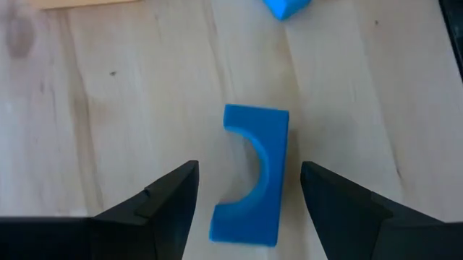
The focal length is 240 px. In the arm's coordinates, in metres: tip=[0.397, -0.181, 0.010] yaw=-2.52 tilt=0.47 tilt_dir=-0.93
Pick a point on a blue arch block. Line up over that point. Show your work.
Blue arch block: at (273, 170)
Going straight down, the gripper lands at: (252, 171)
Error right in the picture ~ 0.008 m
Error up in the picture ~ 0.001 m
Picture right, in the arm's axes = (cos(yaw), sin(yaw)) = (cos(-2.52), sin(-2.52)) = (-0.813, -0.582)
Picture up, in the arm's axes = (-sin(yaw), cos(yaw)) = (0.582, -0.813)
Move = error right * picture right + error up * picture up = 0.008 * (-0.813, -0.582) + 0.001 * (0.582, -0.813) = (-0.006, -0.005) m
Goal = tip + move = (0.397, -0.181) + (-0.006, -0.005) = (0.391, -0.186) m
Distance to move = sqrt((-0.006)**2 + (-0.005)**2) = 0.008 m
Lined up before moving (within 0.02 m)? 0.008 < 0.02, so yes
